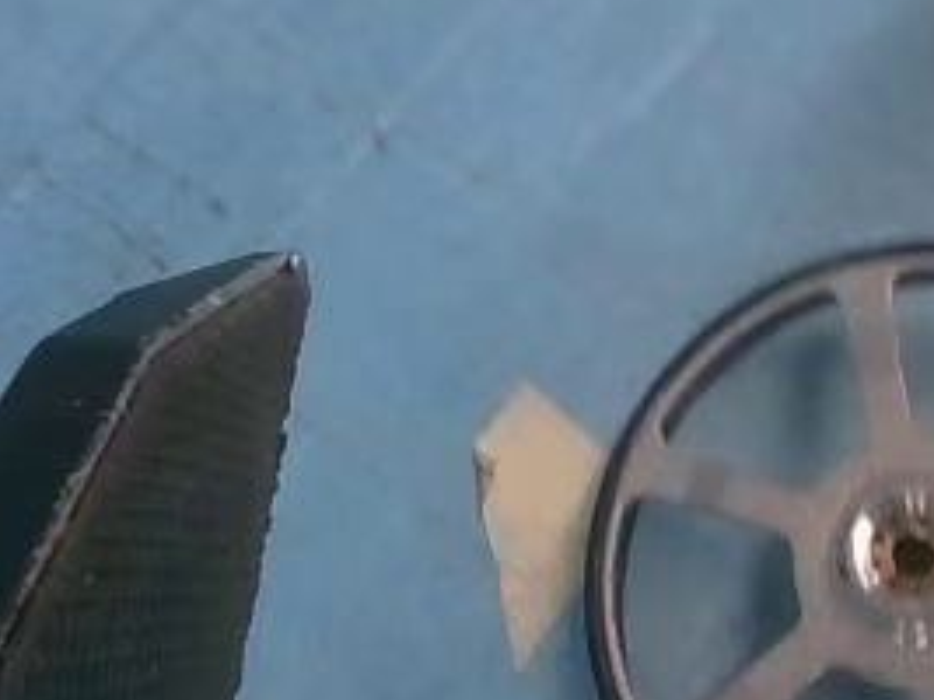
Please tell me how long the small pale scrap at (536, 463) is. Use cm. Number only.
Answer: 3.4
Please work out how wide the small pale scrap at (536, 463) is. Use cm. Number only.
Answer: 1.3
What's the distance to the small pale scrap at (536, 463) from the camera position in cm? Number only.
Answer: 19.0
